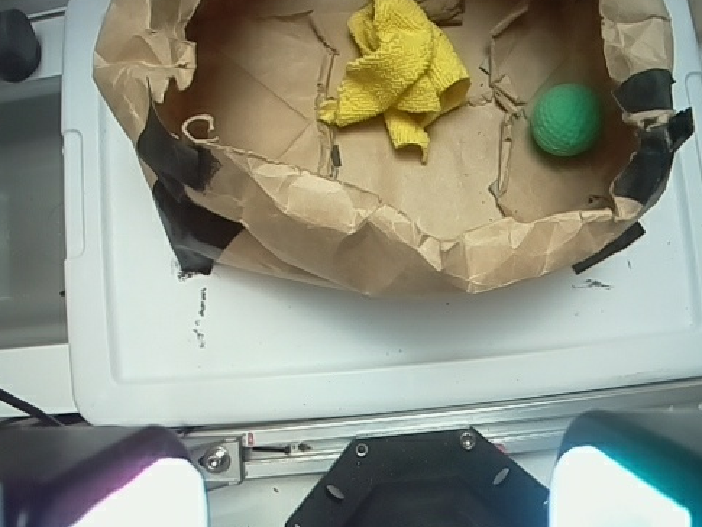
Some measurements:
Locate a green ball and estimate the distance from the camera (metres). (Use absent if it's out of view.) column 565, row 122, 0.264 metres
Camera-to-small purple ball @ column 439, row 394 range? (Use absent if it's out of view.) absent
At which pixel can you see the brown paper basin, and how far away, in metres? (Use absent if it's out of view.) column 355, row 235, 0.181 metres
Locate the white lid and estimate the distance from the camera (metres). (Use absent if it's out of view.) column 355, row 352, 0.283 metres
